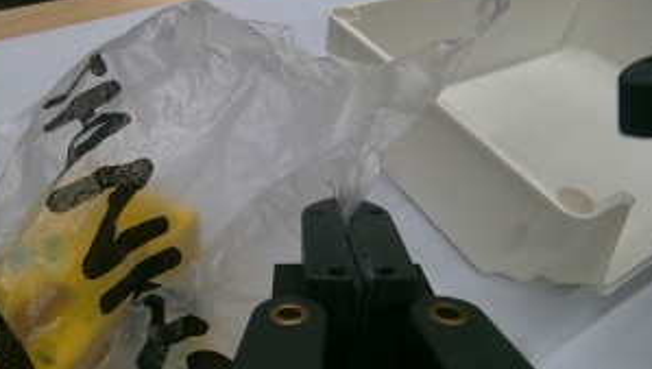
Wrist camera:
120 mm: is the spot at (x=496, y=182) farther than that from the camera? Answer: Yep.
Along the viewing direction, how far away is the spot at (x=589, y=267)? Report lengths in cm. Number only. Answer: 23.4
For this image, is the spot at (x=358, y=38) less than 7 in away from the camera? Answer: Nope.
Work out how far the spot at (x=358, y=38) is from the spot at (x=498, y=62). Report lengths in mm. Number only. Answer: 190
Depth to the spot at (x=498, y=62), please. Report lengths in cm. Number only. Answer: 41.7
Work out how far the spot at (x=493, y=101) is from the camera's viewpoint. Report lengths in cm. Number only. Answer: 38.7
